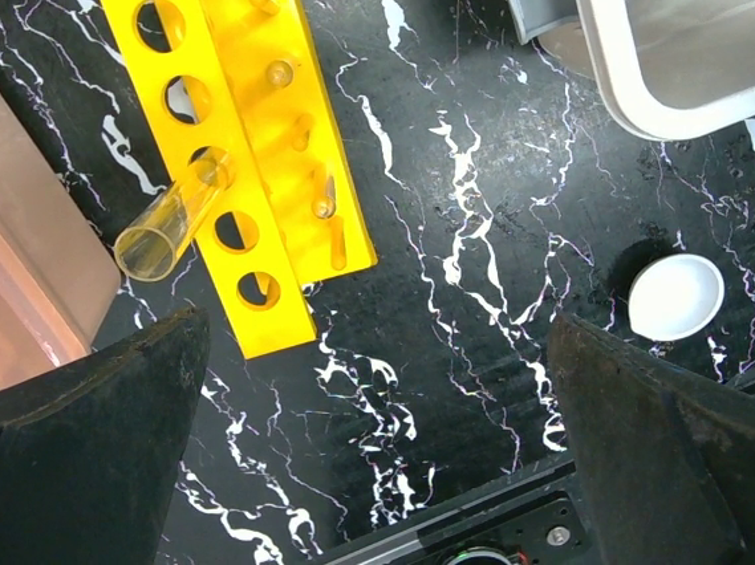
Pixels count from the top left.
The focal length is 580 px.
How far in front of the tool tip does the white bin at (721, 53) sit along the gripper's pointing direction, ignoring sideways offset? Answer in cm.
14.6
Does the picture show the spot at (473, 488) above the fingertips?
no
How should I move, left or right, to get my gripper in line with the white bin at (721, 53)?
right
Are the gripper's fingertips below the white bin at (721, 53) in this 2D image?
yes
